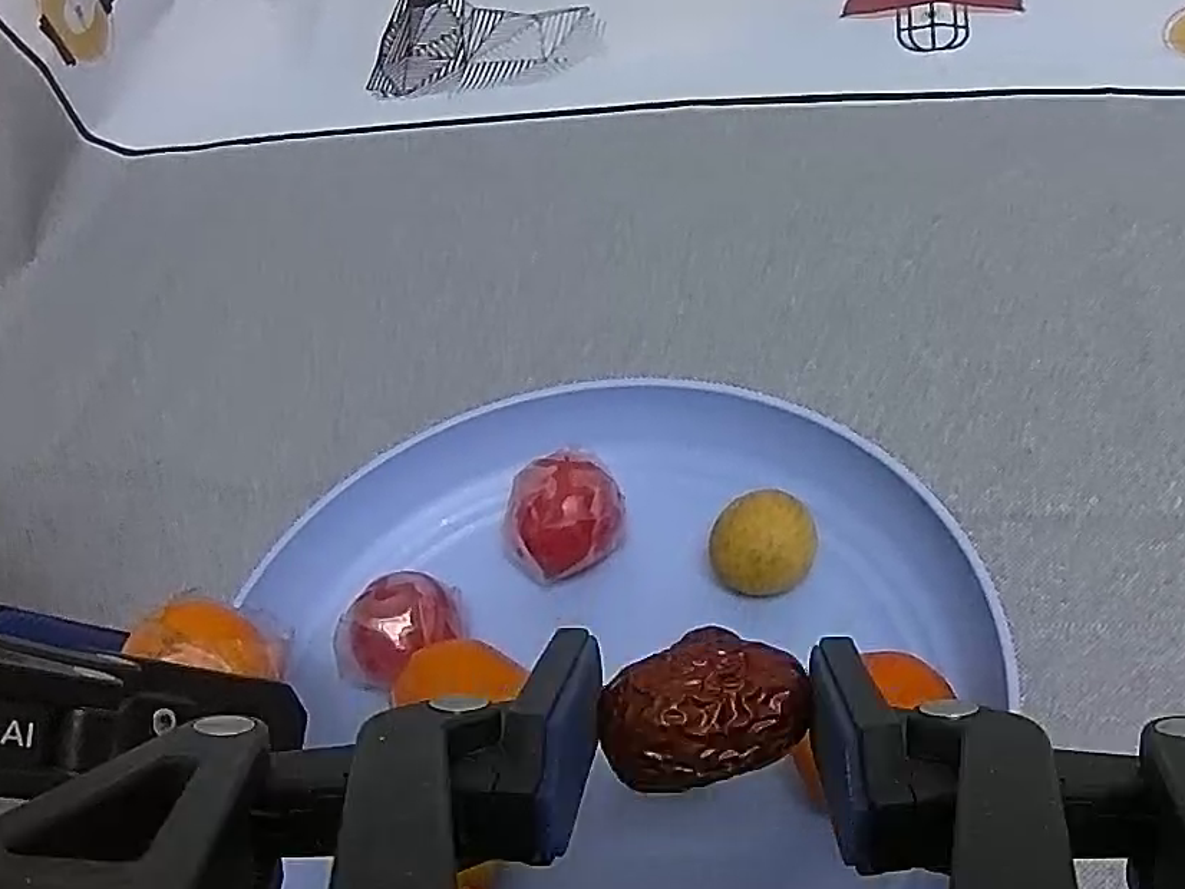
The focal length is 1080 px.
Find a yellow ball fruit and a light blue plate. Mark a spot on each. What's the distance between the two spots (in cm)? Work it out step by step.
Yellow ball fruit: pixel (768, 538), depth ≈ 26.0 cm
Light blue plate: pixel (728, 868), depth ≈ 22.3 cm
Difference in the image plane ≈ 7.1 cm
Depth difference = 26.0 - 22.3 = 3.7 cm
Distance = √(difference in the image plane² + depth difference²) = √(7.1² + 3.7²) = 8.0 cm
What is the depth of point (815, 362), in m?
0.33
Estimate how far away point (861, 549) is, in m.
0.27
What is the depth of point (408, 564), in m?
0.29
